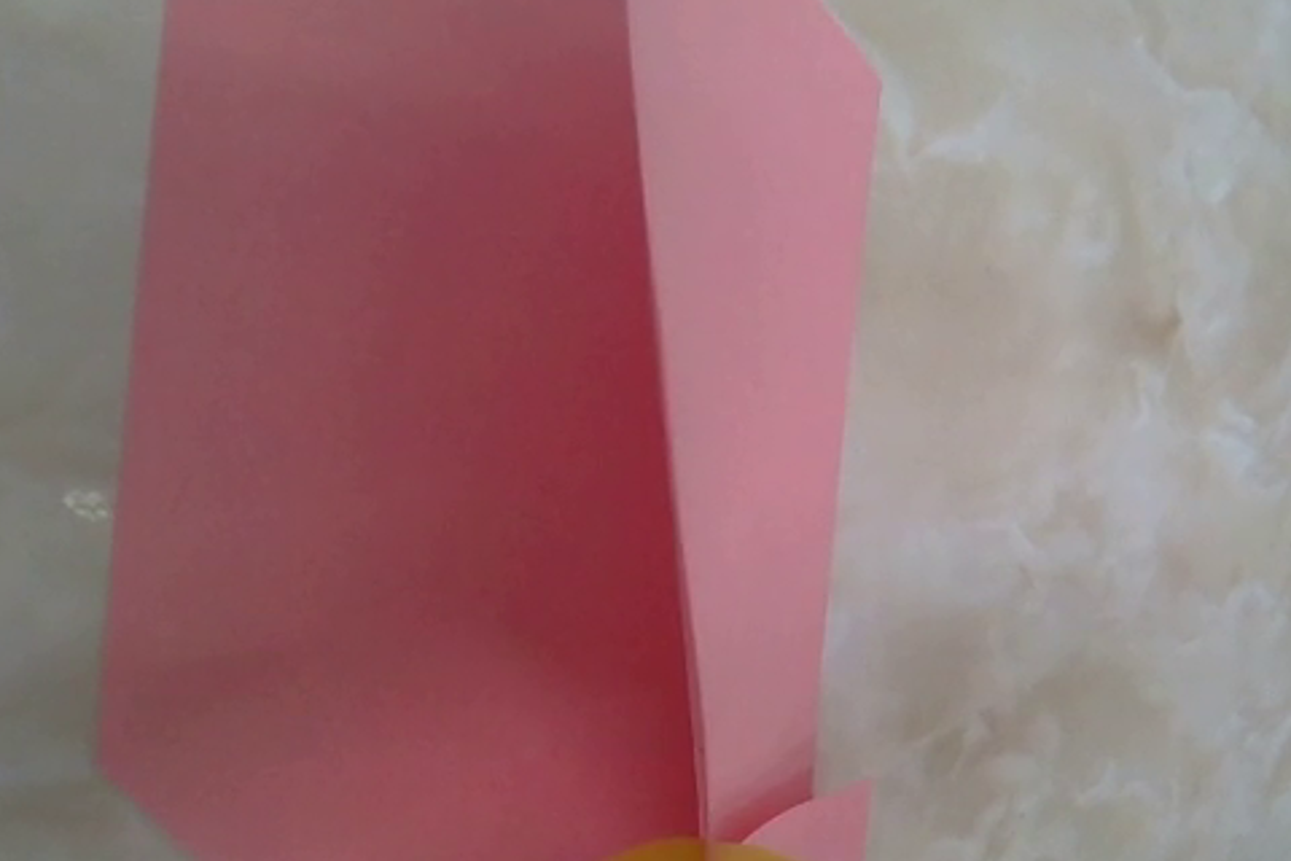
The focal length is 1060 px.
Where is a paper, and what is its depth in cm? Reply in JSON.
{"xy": [407, 555], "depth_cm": 12.2}
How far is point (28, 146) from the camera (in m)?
0.099
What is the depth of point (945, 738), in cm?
17.8
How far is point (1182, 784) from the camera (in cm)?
22.0
